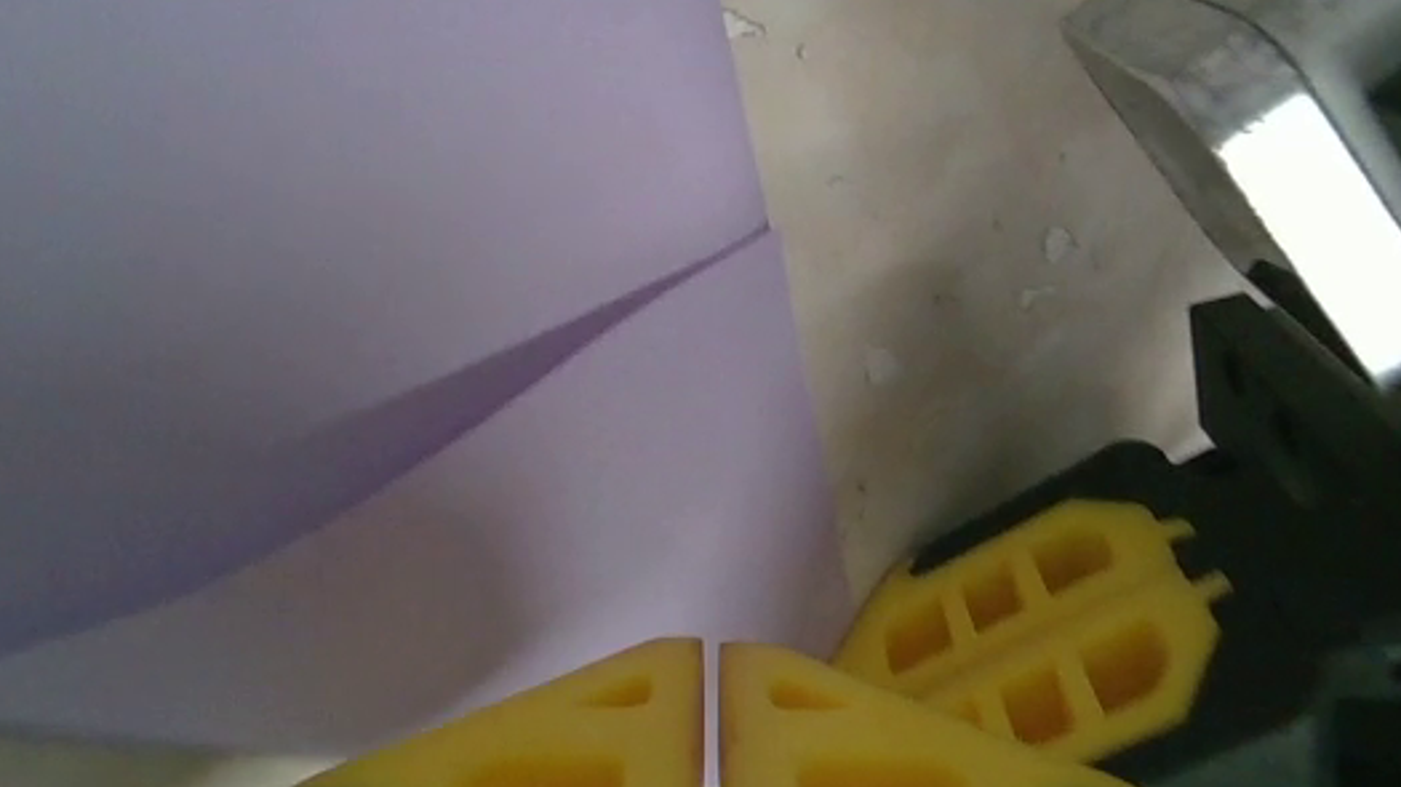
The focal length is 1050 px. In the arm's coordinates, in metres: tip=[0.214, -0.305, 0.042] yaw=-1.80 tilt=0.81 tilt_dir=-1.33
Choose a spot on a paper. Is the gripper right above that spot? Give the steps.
Paper: pixel (302, 73)
Where the gripper would land: (530, 599)
Gap right in the picture ≈ -0.023 m
Gap up in the picture ≈ 0.055 m
Picture right, in the arm's axes = (cos(yaw), sin(yaw)) = (cos(-1.80), sin(-1.80)) = (-0.227, -0.974)
Picture up, in the arm's axes = (-sin(yaw), cos(yaw)) = (0.974, -0.227)
Move = gap right × picture right + gap up × picture up = -0.023 × (-0.227, -0.974) + 0.055 × (0.974, -0.227) = (0.059, 0.010) m
Target = tip + move = (0.214, -0.305) + (0.059, 0.010) = (0.273, -0.295) m
Distance to move = √(0.059² + 0.010²) = 0.060 m
Lined up (within 0.02 m)? 0.060 ≥ 0.02, so no
